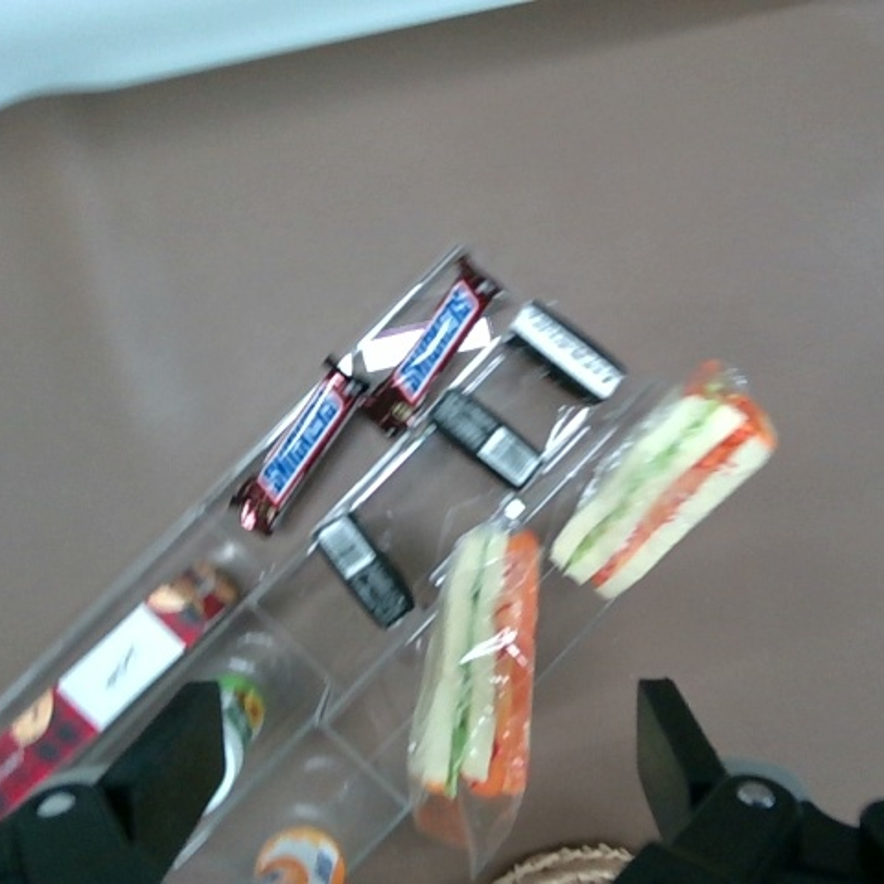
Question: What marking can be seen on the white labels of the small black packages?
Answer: The white labels bear barcode-like dark lines.

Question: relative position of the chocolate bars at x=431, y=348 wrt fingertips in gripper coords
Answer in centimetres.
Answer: Left 2.9 cm, up 7.4 cm, forward 38.1 cm

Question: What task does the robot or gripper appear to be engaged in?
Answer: It appears to be picking up or arranging packaged snacks in a clear compartmented organiser.

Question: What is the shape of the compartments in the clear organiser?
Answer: The compartments are rectangular.

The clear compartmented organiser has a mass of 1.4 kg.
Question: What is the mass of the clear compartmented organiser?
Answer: The clear compartmented organiser has a mass of 1.4 kg.

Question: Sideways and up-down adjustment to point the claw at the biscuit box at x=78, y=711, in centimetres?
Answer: Left 24.8 cm, down 15.4 cm

